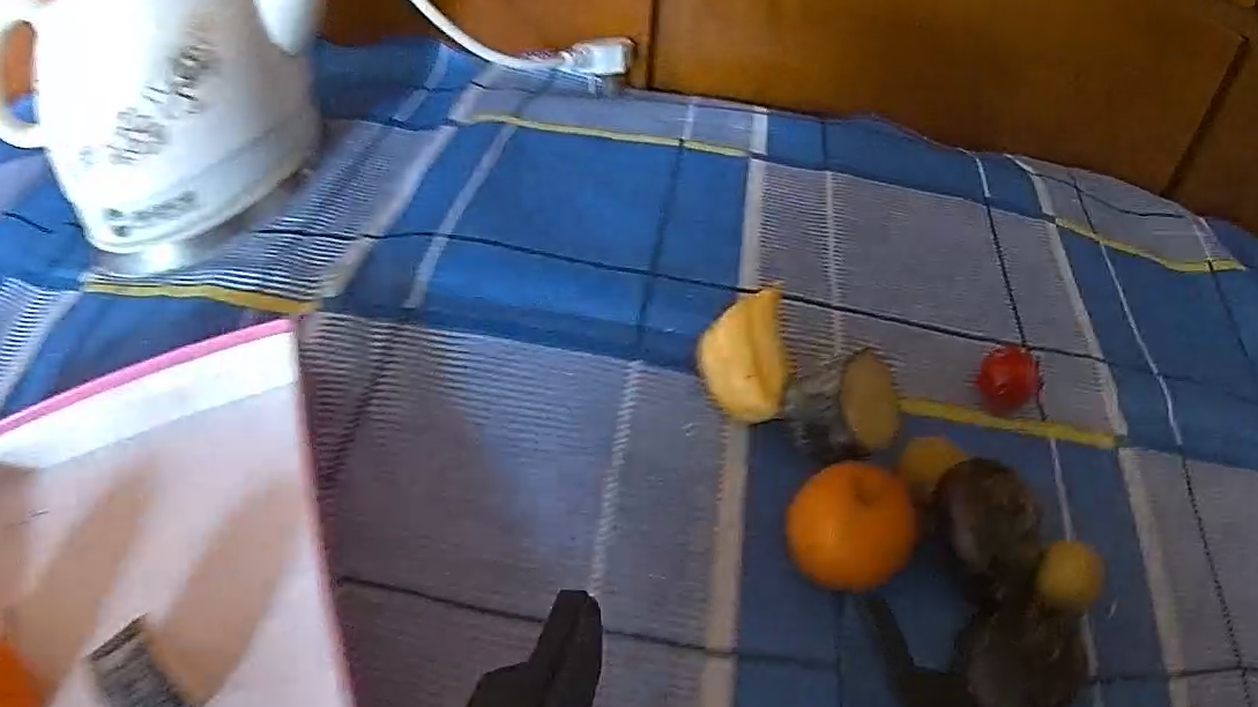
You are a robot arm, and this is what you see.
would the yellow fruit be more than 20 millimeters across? Yes.
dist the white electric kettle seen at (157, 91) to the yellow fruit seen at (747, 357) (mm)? I get 279 millimeters.
